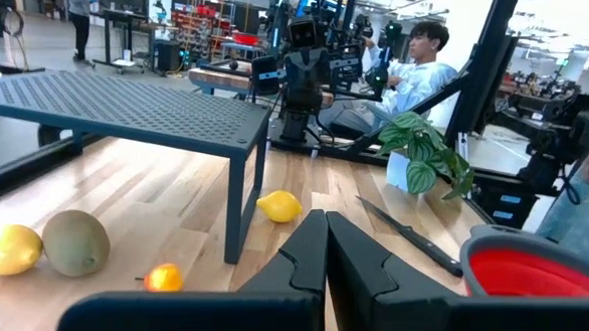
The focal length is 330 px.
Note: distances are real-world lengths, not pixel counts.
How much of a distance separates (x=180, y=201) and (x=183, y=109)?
0.493 ft

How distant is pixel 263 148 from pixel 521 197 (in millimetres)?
892

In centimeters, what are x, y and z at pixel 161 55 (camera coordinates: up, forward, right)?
(140.3, 418.2, -170.8)

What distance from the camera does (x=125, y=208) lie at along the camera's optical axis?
46.6 centimetres

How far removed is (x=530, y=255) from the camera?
1.417 feet

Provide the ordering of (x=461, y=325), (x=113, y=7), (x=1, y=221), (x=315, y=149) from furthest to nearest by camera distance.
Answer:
(x=113, y=7), (x=315, y=149), (x=1, y=221), (x=461, y=325)

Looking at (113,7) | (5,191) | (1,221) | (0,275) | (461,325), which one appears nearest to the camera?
(461,325)

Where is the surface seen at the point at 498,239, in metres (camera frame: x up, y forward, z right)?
(-0.099, 0.428, 0.272)

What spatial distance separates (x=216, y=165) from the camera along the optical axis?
2.188 feet

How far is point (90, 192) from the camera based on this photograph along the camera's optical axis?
1.605 feet

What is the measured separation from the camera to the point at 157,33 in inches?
165.31

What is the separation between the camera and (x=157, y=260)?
36.4 cm

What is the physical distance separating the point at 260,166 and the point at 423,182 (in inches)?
13.26

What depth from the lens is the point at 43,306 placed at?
0.926 ft

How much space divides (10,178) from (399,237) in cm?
60.1

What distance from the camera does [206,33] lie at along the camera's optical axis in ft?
13.642

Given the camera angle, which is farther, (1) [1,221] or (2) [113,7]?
(2) [113,7]

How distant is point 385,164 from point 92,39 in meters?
4.592

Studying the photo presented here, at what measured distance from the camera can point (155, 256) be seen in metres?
0.372

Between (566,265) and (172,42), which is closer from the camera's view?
(566,265)

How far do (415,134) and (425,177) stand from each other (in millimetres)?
90

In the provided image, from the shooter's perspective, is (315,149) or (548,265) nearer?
(548,265)

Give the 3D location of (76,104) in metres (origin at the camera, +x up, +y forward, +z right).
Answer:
(0.072, 0.378, -0.255)
